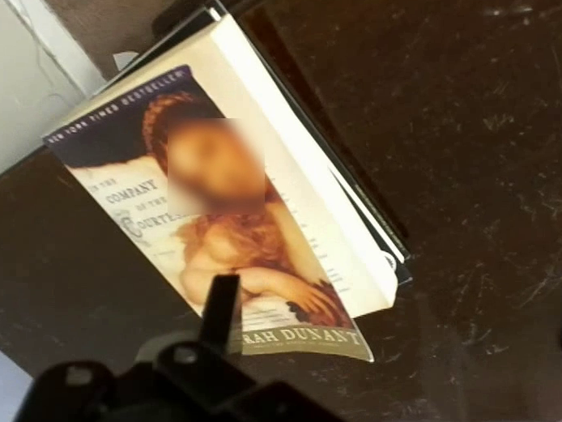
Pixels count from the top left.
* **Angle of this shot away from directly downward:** 35 degrees
